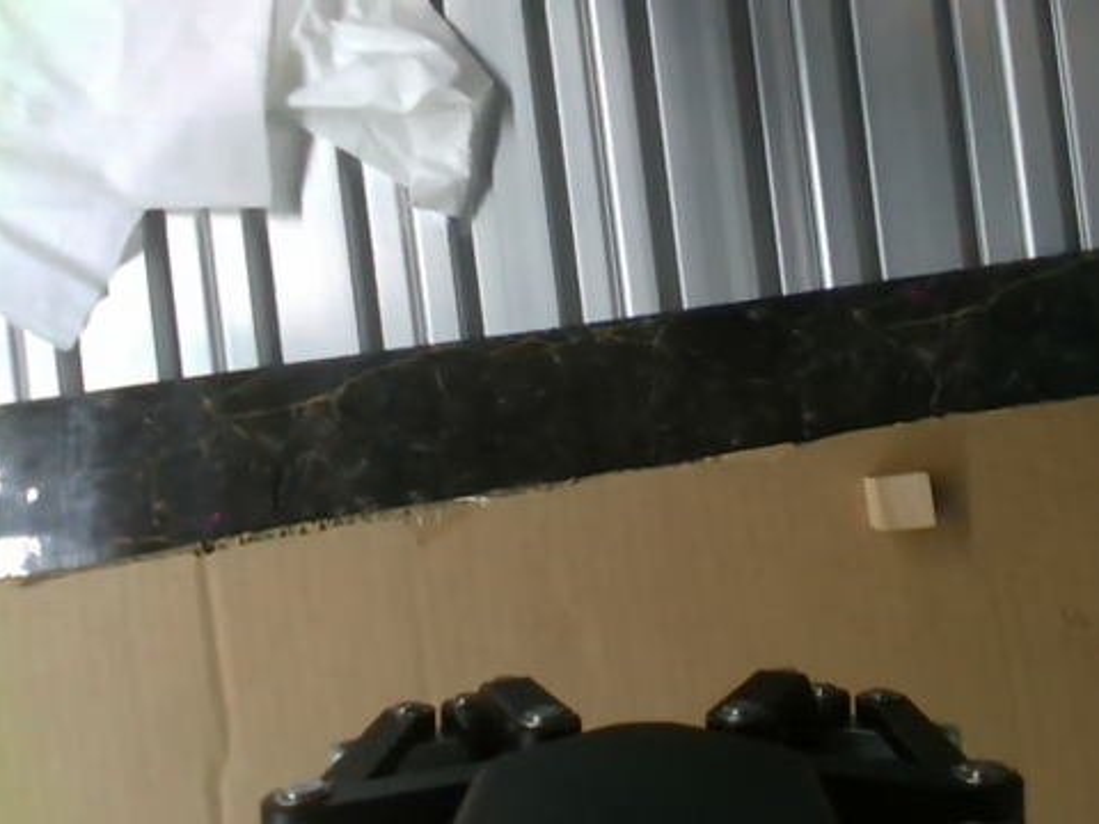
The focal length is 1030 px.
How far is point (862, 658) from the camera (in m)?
0.395
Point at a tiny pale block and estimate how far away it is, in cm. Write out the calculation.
Pixel: (900, 493)
Opposite edges: (867, 506), (933, 498)
Apparent size = √((933 − 867)² + (506 − 498)²) = 66 px
Physical size ≈ 2.4 cm
Depth = focal length × physical size ÷ apparent size = 1030 × 2.4 ÷ 66 = 37.5 cm
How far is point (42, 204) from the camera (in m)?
0.402
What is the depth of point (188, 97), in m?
0.401
